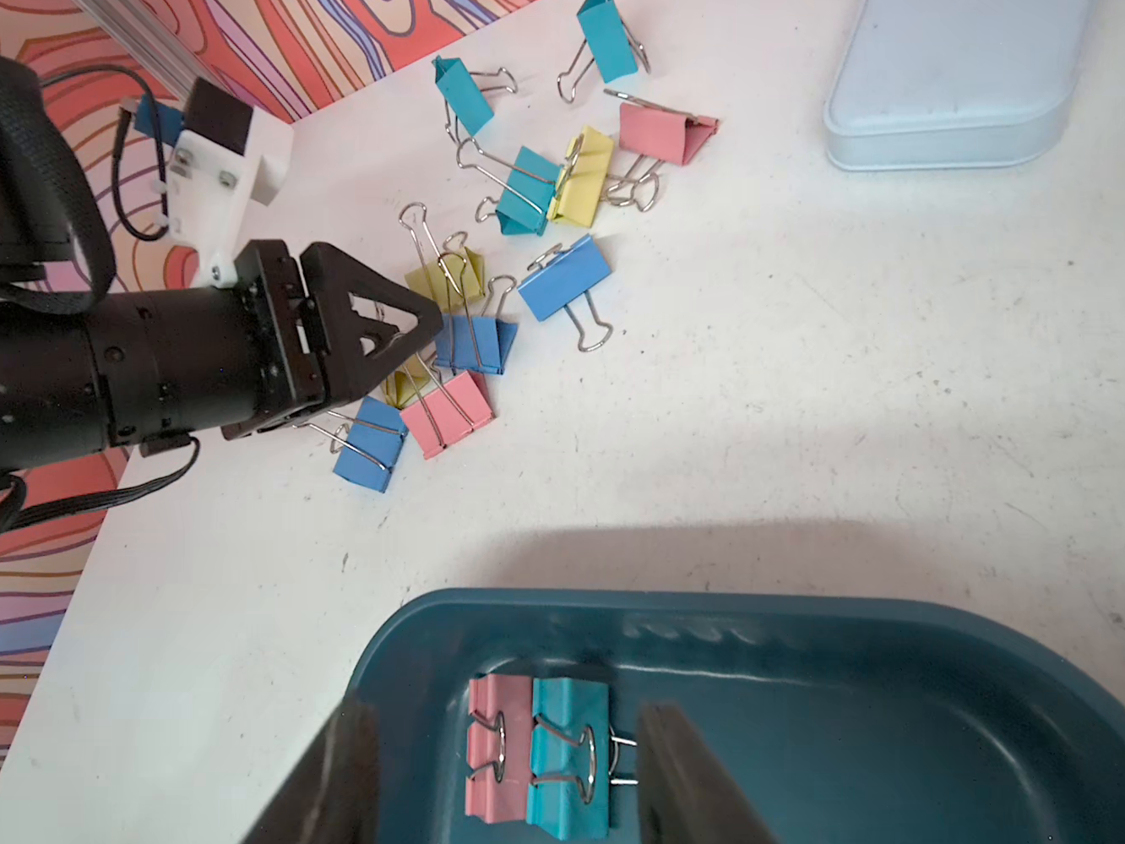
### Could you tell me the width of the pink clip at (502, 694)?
approximately 2.8 cm

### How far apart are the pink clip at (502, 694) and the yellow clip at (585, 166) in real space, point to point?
approximately 28.2 cm

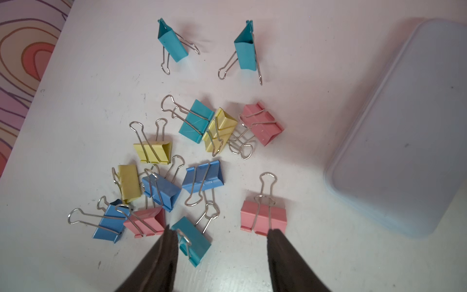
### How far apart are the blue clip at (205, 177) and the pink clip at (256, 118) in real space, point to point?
approximately 9.9 cm

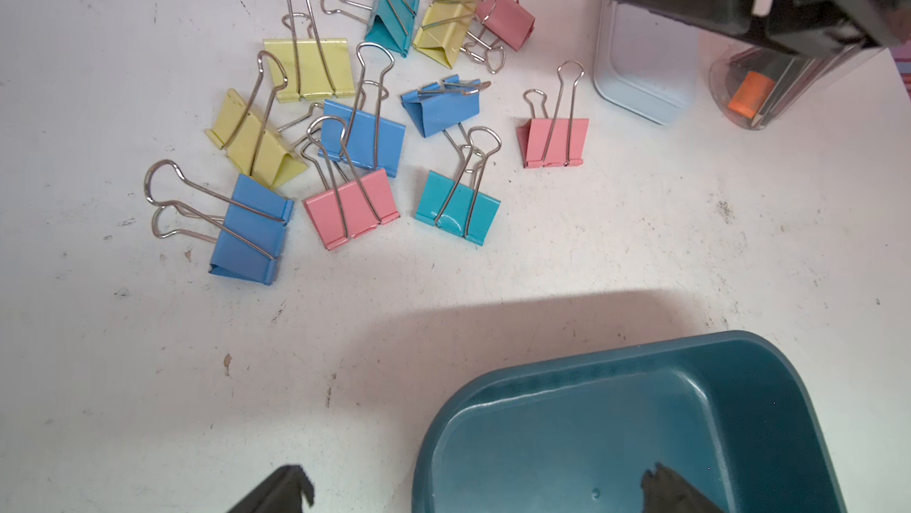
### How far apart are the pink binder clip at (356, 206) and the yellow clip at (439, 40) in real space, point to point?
approximately 13.9 cm

